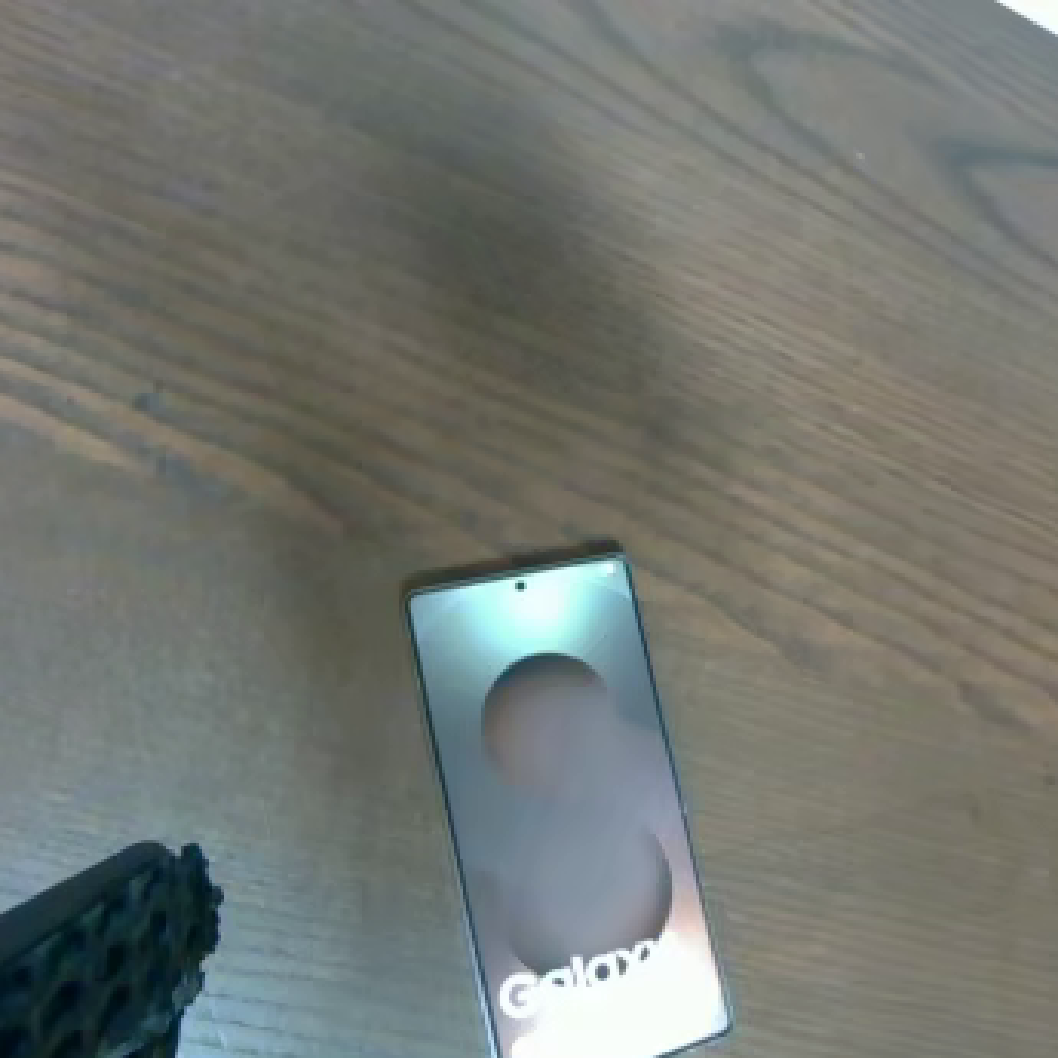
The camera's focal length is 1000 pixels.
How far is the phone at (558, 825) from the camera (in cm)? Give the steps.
Physical size ≈ 7.4 cm
Edge pixels: (455, 849), (679, 799)
Apparent size = √((679 - 455)² + (849 - 799)²) = 230 px
Depth = focal length × physical size / apparent size = 1000 × 7.4 / 230 = 32.2 cm
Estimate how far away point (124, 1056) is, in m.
0.09
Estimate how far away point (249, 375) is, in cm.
32.0
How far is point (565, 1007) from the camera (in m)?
0.31
